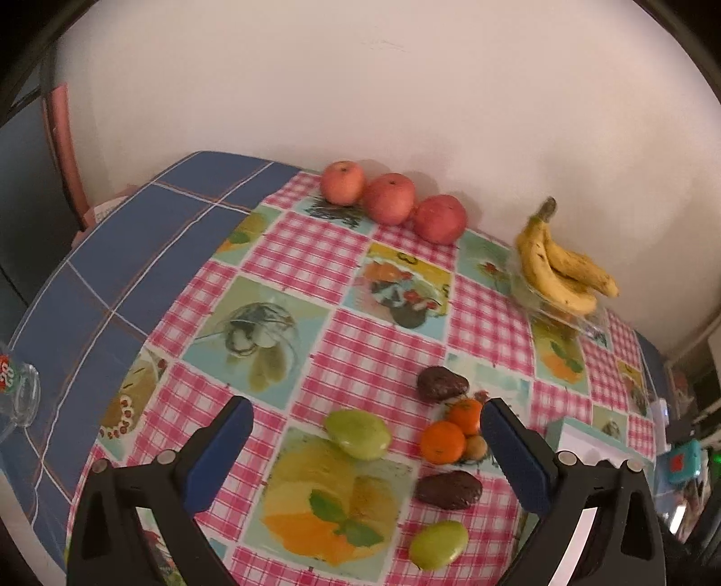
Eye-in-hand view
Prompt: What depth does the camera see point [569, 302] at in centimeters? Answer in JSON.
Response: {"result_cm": 30.2}

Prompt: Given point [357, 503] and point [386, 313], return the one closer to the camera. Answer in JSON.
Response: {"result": "point [357, 503]"}

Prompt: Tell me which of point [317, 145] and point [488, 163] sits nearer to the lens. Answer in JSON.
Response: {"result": "point [488, 163]"}

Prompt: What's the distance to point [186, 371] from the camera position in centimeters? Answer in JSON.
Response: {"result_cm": 22.0}

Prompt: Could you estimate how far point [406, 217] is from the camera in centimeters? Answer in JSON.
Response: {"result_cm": 38.1}

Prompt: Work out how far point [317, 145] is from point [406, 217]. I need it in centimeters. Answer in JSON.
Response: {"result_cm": 21.8}

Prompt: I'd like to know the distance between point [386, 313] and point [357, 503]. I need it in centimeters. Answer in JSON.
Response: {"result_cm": 19.4}

